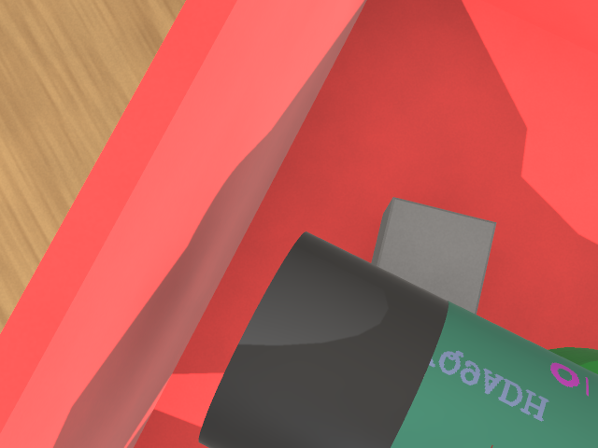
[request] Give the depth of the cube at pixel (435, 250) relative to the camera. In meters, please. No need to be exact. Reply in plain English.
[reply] That's 0.27 m.
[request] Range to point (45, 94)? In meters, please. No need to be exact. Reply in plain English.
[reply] Approximately 0.32 m.
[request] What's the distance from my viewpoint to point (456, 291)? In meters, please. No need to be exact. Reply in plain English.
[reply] Roughly 0.27 m.
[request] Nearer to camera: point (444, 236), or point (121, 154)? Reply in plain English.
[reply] Point (121, 154) is closer.
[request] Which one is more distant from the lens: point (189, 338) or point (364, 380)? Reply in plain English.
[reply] Farther: point (189, 338)
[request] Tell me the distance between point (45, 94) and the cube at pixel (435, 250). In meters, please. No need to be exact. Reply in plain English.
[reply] Estimated: 0.16 m.
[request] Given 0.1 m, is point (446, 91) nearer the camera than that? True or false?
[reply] false
